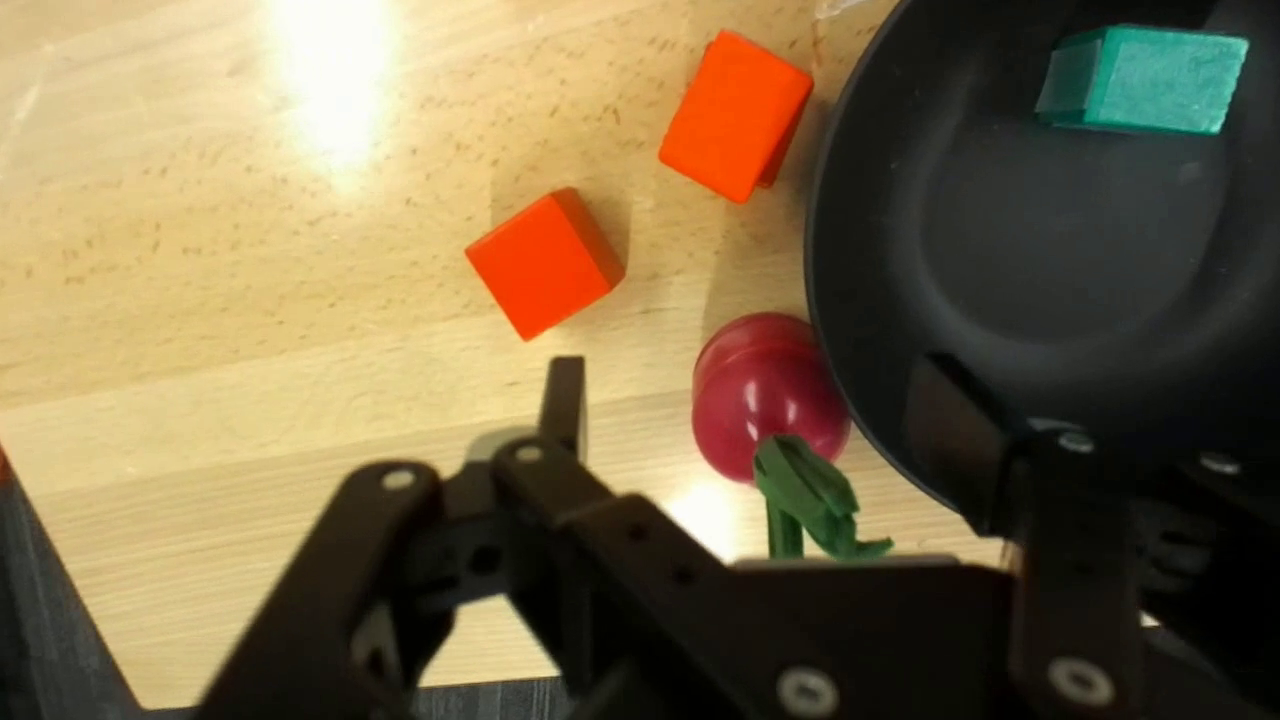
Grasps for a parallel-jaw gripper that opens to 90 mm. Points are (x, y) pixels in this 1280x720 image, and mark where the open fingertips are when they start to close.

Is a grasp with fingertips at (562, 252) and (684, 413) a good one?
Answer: No

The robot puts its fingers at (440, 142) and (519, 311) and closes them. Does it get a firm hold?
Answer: No

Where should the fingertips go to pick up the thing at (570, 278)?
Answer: [[492, 169], [609, 343]]

